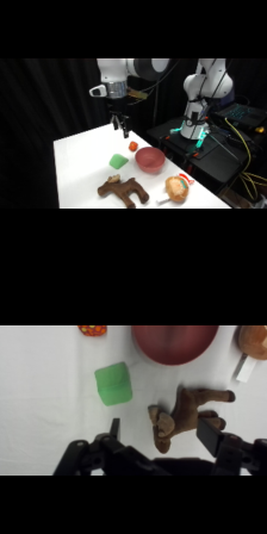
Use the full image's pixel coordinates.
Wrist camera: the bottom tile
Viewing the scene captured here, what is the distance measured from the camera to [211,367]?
0.374 metres

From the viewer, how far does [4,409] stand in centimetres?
40.7

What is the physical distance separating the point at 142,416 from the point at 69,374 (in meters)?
0.227

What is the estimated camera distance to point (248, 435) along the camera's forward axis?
1.427 ft

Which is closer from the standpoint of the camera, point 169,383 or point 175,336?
point 175,336

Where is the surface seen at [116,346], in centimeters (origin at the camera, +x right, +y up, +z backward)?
(-4.4, 13.9, -35.7)

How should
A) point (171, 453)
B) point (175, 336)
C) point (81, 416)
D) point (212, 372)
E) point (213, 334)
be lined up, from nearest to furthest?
1. point (213, 334)
2. point (175, 336)
3. point (212, 372)
4. point (81, 416)
5. point (171, 453)

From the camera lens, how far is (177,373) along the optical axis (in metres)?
0.377

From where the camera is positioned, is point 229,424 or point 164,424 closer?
point 164,424

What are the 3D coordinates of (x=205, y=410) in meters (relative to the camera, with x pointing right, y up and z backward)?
(0.203, -0.024, -0.409)

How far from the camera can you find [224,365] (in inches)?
14.65

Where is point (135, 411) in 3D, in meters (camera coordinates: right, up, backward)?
(0.004, -0.027, -0.410)

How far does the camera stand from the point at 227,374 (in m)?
0.379

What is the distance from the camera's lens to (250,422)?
0.422m

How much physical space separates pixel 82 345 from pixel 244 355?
15.88 inches

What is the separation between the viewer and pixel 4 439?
1.431ft

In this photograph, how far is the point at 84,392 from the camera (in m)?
0.392

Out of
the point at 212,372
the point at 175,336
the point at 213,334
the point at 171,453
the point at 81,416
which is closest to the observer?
the point at 213,334

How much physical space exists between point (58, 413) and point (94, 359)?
0.186 m

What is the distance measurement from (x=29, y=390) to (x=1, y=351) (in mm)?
111

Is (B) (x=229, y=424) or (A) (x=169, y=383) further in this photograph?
(B) (x=229, y=424)

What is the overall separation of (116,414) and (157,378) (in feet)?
0.503

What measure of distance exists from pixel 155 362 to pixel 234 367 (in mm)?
205
